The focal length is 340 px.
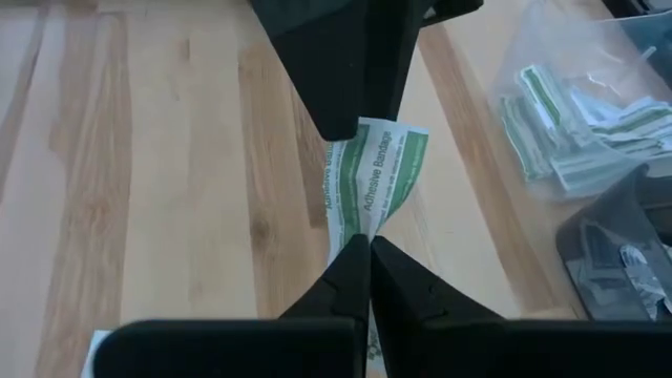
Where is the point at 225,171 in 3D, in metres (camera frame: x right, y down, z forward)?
(-0.086, -0.014, 0.266)

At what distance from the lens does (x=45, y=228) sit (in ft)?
0.786

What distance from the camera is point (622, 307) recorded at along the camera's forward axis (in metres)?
0.207

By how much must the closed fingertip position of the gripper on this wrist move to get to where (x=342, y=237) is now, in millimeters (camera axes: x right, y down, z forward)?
(-8, -3, 4)

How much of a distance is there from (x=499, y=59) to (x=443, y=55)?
5.5 cm

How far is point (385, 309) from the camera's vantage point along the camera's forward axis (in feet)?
0.269

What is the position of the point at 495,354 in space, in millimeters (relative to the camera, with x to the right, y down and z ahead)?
(17, 18, 37)

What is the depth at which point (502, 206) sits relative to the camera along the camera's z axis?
0.265 metres

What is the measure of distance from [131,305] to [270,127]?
163 millimetres

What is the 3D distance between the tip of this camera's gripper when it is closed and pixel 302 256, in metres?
0.139

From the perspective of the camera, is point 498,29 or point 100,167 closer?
point 100,167

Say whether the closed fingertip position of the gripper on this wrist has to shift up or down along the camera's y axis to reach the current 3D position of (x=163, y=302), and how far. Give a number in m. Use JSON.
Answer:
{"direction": "down", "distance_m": 0.056}

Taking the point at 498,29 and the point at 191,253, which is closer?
the point at 191,253

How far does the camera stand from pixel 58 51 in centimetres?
30.7

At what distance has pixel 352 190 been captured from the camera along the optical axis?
0.113 meters

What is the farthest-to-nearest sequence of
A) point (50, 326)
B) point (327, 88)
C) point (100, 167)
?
point (100, 167)
point (50, 326)
point (327, 88)

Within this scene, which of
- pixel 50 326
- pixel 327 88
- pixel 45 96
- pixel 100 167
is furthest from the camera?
pixel 45 96

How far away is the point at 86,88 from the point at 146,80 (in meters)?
0.050

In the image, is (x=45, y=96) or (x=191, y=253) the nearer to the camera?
(x=191, y=253)

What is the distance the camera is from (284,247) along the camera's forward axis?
0.243m

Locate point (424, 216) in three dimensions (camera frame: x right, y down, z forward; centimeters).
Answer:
(6.8, 2.0, 25.8)

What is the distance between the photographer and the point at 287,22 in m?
0.097

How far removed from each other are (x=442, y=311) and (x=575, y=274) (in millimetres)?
235

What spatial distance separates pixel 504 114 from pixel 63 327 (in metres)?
0.368

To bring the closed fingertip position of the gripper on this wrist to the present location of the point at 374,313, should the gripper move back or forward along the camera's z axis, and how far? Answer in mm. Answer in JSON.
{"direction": "back", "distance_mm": 18}

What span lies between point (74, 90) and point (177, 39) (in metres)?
0.100

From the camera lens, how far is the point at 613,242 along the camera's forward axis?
8.04 inches
